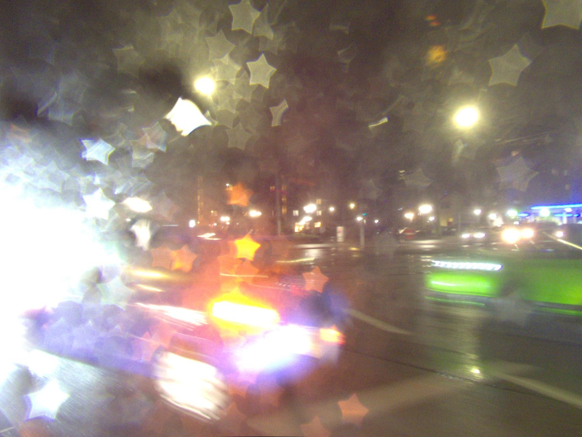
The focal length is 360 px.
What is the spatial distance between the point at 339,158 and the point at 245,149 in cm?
1793

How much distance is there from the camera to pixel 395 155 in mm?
57529

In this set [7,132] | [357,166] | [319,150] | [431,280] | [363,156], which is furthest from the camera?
[319,150]

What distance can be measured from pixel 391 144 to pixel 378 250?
44.7m

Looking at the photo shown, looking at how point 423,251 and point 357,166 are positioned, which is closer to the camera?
point 423,251

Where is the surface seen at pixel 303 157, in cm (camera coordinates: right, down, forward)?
(227, -1110, 6878)

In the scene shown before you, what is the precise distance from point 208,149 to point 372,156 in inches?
1874

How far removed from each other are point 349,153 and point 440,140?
25.0 m

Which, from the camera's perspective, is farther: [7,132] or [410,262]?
[7,132]

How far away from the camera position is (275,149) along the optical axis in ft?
123

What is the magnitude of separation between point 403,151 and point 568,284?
58088mm

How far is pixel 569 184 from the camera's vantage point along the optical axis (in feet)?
246

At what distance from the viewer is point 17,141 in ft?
91.4

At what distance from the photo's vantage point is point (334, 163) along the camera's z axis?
6763cm

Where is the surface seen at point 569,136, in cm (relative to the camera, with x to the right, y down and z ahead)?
(3129, -901, 4311)

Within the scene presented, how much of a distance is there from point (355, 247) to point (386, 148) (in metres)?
38.2

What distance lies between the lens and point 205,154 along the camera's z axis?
31996 millimetres

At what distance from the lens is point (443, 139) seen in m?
46.0

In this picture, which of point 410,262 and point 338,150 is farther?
point 338,150

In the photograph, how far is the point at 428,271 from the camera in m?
10.8

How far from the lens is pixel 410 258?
20837 millimetres

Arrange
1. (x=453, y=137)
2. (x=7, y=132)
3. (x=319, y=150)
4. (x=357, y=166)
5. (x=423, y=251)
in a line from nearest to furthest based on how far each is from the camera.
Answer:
(x=423, y=251) → (x=7, y=132) → (x=453, y=137) → (x=357, y=166) → (x=319, y=150)

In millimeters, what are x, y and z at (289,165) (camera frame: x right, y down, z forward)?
(-260, -10248, 71901)
